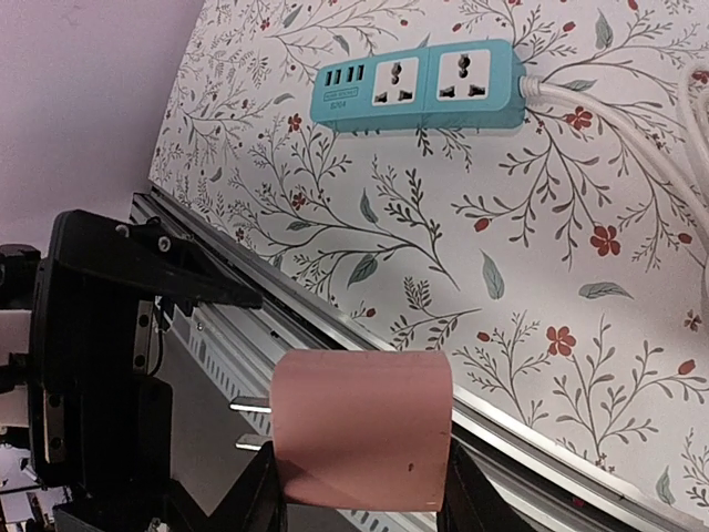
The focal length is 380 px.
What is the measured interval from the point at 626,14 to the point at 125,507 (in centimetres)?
37.4

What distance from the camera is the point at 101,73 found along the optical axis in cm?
46.0

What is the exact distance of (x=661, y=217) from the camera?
159mm

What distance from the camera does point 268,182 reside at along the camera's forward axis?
1.168 ft

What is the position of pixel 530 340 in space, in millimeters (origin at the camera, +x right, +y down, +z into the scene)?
(103, 46, 207)

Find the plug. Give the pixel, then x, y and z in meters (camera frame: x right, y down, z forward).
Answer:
[360,427], at (0.001, 0.036, 0.079)

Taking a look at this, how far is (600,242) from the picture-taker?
182 mm

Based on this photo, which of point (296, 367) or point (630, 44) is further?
point (630, 44)

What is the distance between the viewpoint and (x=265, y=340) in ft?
1.167

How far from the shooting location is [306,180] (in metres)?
0.323

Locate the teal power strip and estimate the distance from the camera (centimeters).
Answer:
[419, 85], 22.0 centimeters

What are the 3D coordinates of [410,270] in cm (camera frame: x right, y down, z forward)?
(3.7, 0.5, 25.9)

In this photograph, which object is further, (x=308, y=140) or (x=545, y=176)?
(x=308, y=140)

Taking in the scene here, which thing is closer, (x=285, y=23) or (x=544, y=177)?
(x=544, y=177)

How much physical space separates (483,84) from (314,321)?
22.5 centimetres

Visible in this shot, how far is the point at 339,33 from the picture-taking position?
11.99 inches

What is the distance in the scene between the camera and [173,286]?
0.103 m

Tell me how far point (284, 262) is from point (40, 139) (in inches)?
19.01

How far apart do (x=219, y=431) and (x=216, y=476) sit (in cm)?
7.9
